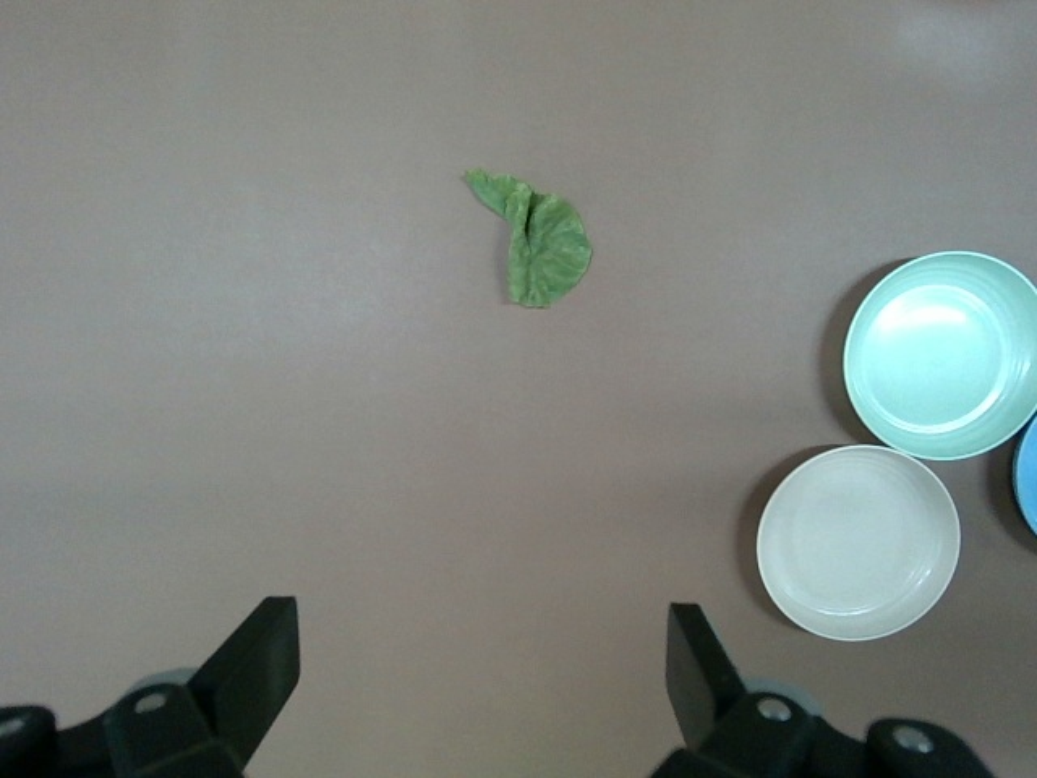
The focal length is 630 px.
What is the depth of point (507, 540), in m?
0.639
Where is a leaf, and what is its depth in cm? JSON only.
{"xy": [548, 252], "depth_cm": 60.6}
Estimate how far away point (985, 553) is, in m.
0.632
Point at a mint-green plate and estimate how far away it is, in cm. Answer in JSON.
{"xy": [942, 339], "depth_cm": 60.4}
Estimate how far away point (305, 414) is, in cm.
63.0
